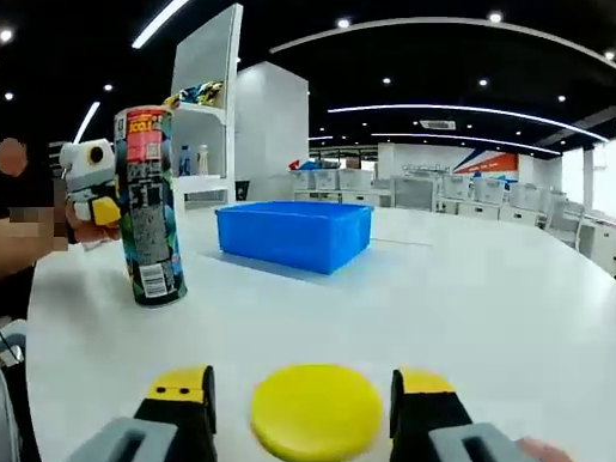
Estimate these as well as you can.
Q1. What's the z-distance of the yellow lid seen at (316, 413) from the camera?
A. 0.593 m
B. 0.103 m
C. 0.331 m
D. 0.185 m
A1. B

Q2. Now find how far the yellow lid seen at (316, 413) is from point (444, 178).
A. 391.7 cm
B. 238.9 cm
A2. B

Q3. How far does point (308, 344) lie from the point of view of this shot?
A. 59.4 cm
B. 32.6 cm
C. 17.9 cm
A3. C

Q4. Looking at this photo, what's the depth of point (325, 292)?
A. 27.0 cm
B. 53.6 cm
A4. A

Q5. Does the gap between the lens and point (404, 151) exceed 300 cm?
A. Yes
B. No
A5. A

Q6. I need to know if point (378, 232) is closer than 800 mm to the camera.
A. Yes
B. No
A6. A

